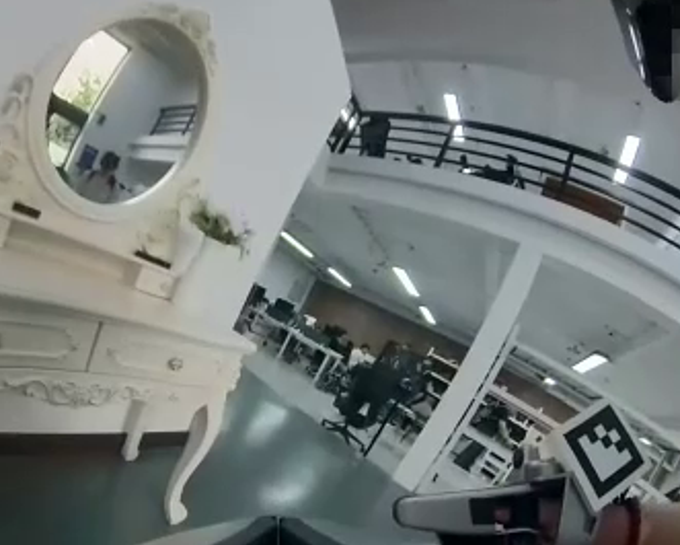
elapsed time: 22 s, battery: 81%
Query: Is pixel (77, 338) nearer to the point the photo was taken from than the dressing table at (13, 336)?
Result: No
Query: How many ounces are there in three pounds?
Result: There are 48 ounces in three pounds.
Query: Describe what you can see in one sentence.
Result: A tilted view shows an ornate white dressing table with an oval mirror on the left, and a large room with desks, chairs and a railed upper level on the right, with part of a gripper bearing a black-and-white marker in the lower right corner.
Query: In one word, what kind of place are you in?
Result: Office
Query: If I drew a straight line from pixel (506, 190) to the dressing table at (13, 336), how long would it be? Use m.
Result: 3.42 m
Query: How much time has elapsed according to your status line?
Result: 22 seconds
